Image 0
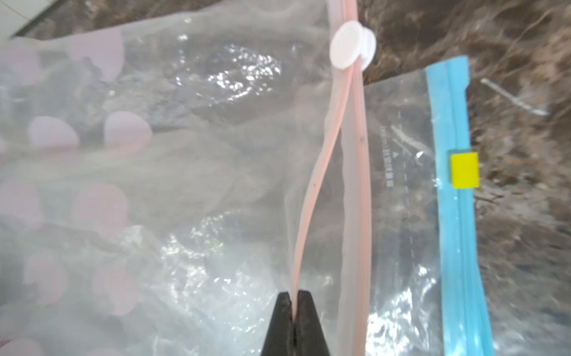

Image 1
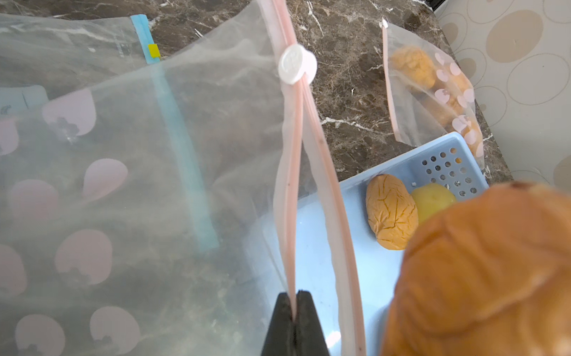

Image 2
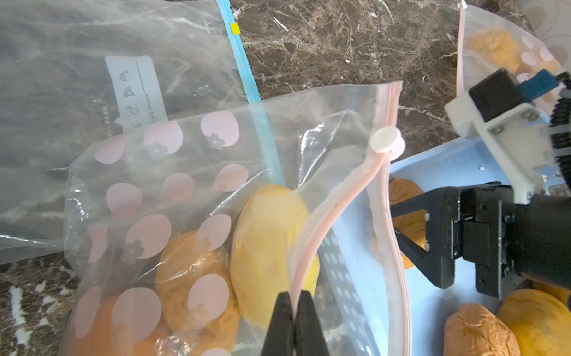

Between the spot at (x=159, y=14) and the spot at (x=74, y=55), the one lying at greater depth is the spot at (x=159, y=14).
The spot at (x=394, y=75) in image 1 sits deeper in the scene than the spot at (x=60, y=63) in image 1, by 0.168 m.
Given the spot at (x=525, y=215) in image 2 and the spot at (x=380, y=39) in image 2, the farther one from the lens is the spot at (x=380, y=39) in image 2.
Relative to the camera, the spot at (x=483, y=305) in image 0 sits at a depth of 0.104 m.
